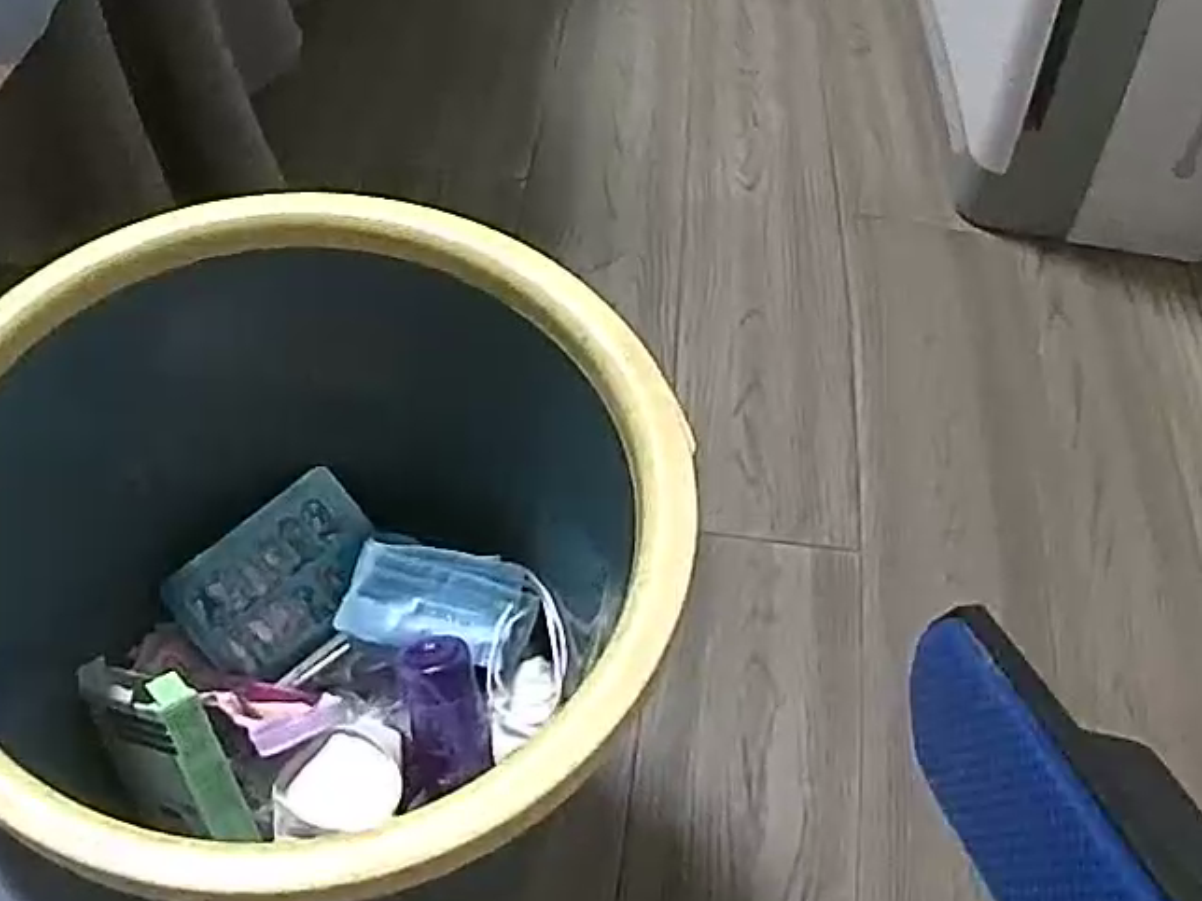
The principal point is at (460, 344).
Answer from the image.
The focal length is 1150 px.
[request] Give three numbers, x, y, z, in centimetres: the position of the face mask relative to the camera, with axes x right, y down, z forward.
[reply] (-0.6, 11.4, 48.0)
